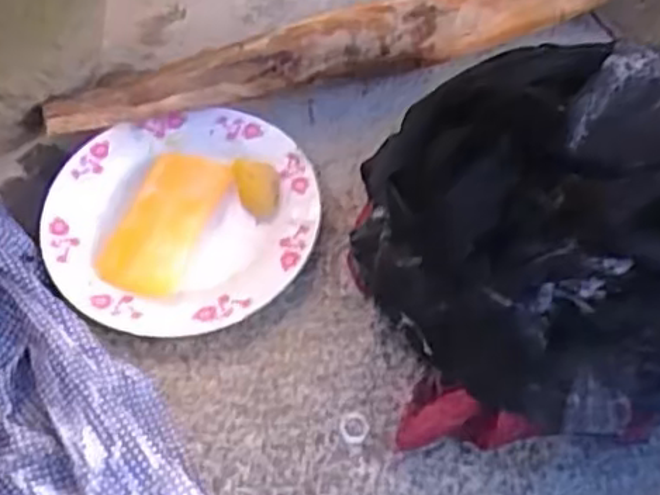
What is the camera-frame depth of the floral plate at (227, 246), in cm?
51.2
